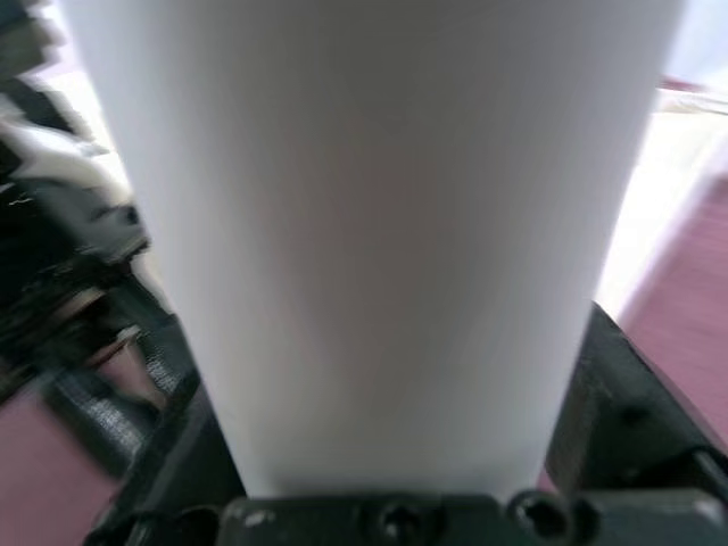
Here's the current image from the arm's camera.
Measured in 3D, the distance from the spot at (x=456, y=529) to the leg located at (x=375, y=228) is 3.6 cm.
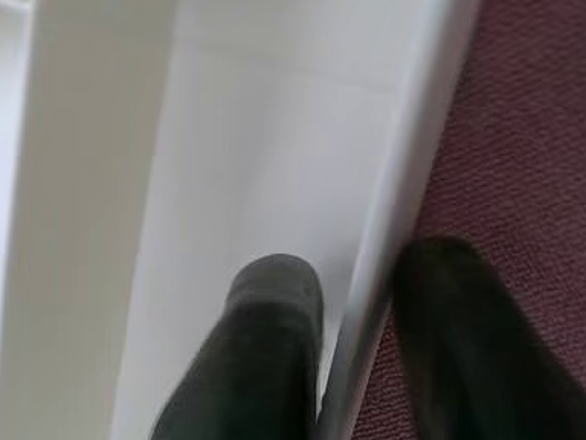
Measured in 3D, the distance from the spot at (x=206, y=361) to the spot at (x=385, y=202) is 5.0 cm.
